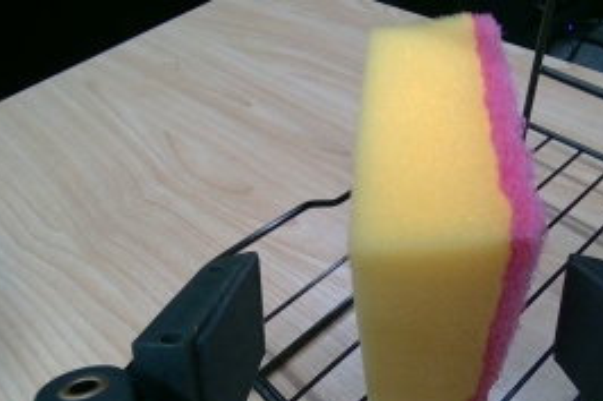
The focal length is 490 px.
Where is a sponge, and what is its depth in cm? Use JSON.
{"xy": [447, 239], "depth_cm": 7.1}
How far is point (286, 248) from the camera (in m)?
0.27
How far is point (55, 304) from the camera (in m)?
0.26
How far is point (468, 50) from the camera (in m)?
0.10
